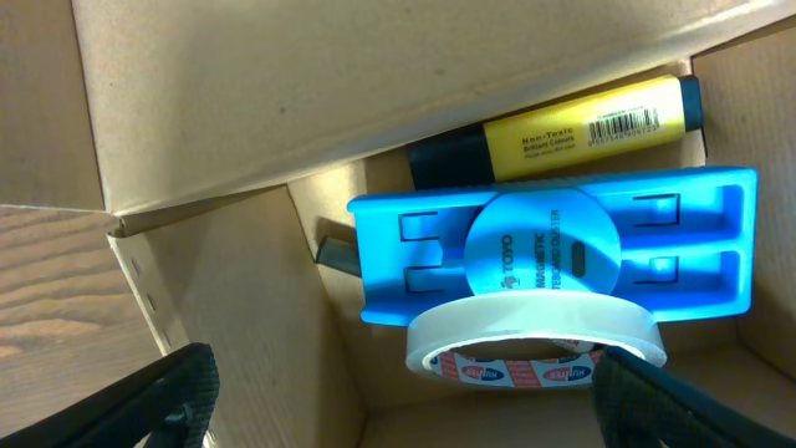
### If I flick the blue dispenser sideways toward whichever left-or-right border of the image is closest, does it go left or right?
right

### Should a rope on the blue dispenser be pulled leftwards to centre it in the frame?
yes

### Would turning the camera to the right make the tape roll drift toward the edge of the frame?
no

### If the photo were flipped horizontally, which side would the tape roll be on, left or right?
left

